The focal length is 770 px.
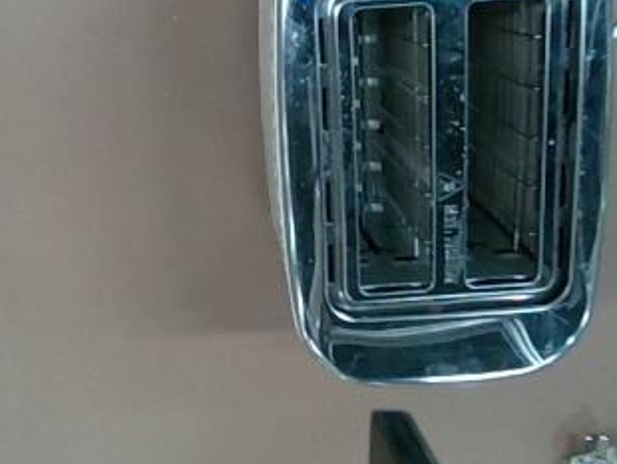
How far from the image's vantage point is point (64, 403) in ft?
1.953

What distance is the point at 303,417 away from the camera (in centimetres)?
62.1

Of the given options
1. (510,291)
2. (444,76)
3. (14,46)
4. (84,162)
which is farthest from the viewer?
(84,162)

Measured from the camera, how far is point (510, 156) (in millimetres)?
419

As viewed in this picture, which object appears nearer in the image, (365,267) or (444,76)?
(444,76)

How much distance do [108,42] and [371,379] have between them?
0.279m

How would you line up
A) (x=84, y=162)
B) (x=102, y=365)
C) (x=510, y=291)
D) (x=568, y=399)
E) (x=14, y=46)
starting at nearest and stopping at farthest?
(x=510, y=291) → (x=14, y=46) → (x=84, y=162) → (x=102, y=365) → (x=568, y=399)

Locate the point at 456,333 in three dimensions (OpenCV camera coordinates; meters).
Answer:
(0.072, 0.049, 0.404)

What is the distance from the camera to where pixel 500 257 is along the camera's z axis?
0.418 metres

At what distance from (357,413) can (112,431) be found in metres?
0.191

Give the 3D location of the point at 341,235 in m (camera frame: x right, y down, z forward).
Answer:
(0.015, 0.001, 0.384)

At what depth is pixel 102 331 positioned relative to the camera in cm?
57.8

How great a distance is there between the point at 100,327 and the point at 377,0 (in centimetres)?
34.8

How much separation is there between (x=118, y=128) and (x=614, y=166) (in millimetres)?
352

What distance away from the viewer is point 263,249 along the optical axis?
57.0cm

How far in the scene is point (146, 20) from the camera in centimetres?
50.3

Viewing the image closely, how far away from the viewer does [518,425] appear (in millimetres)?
643

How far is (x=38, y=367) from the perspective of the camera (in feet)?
1.910

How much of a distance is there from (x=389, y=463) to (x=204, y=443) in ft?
1.660

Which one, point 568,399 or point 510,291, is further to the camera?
point 568,399

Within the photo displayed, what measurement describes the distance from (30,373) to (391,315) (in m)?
0.321

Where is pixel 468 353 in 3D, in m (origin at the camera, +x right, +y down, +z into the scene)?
(0.078, 0.059, 0.408)

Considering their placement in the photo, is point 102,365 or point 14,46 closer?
point 14,46
